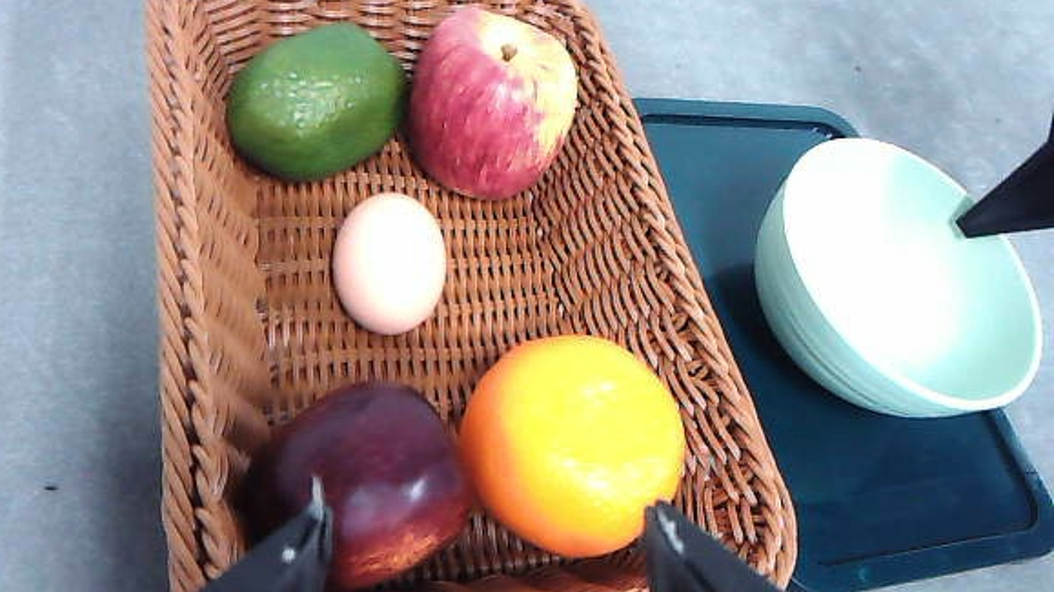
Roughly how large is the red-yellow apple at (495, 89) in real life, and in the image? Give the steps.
True size ≈ 7.6 cm
Edges: (455, 190), (522, 23)
Apparent size = √((522 - 455)² + (190 - 23)²) = 180 px
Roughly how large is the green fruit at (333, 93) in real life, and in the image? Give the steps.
True size ≈ 7.5 cm
Edges: (234, 143), (397, 62)
Apparent size = √((397 - 234)² + (143 - 62)²) = 182 px
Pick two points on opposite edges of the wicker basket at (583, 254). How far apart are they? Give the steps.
True size ≈ 19.7 cm
Edges: (160, 272), (689, 256)
Apparent size = √((689 - 160)² + (272 - 256)²) = 529 px
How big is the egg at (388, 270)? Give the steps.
True size ≈ 5.5 cm
Edges: (388, 193), (388, 334)
Apparent size = 334 - 193 = 141 px
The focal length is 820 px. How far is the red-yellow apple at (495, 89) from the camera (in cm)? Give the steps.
Depth = focal length × true size / apparent size = 820 × 7.6 / 180 = 34.6 cm
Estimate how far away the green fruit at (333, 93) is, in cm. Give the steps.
Depth = focal length × true size / apparent size = 820 × 7.5 / 182 = 33.8 cm
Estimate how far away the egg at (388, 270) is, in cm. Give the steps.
Depth = focal length × true size / apparent size = 820 × 5.5 / 141 = 32.0 cm
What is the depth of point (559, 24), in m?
0.39
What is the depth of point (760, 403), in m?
0.38
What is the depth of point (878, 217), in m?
0.43
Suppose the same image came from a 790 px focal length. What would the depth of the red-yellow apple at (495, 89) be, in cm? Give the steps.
Depth = focal length × true size / apparent size = 790 × 7.6 / 180 = 33.4 cm
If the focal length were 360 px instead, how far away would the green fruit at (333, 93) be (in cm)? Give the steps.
Depth = focal length × true size / apparent size = 360 × 7.5 / 182 = 14.8 cm
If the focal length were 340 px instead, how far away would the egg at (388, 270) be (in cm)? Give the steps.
Depth = focal length × true size / apparent size = 340 × 5.5 / 141 = 13.3 cm
